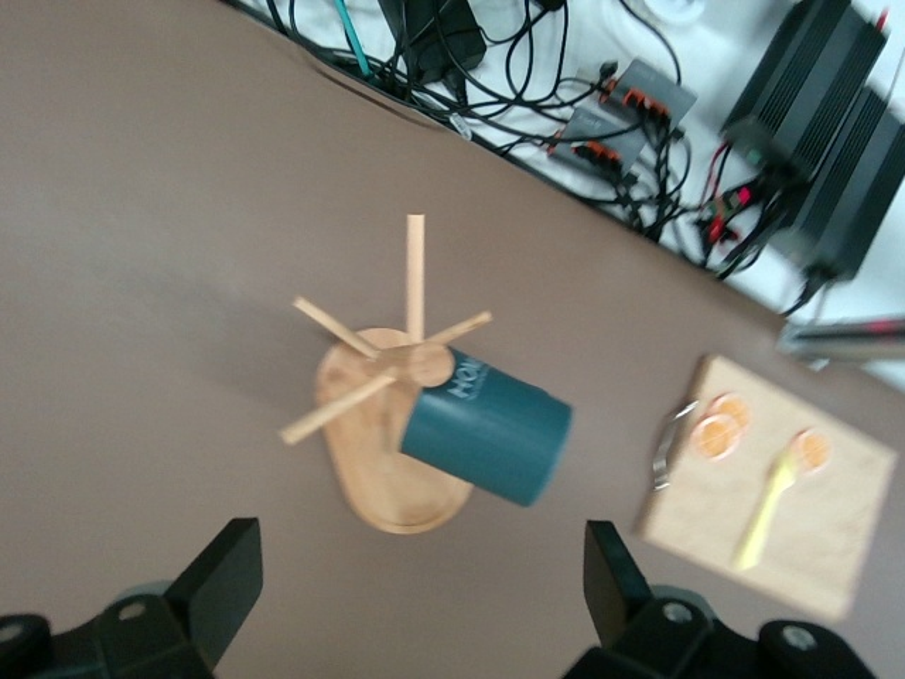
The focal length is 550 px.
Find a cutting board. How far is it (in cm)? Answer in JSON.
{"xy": [825, 522], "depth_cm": 71.5}
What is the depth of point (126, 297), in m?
0.515
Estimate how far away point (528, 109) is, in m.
0.637
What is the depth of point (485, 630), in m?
0.602
